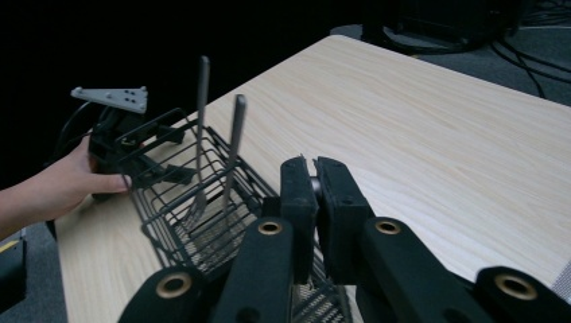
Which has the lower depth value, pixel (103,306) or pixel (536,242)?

Pixel (536,242).

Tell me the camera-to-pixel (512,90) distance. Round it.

40 centimeters.

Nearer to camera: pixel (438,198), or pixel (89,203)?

Pixel (438,198).

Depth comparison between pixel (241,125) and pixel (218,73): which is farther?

Pixel (218,73).

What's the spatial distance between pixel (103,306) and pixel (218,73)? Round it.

112 centimeters.

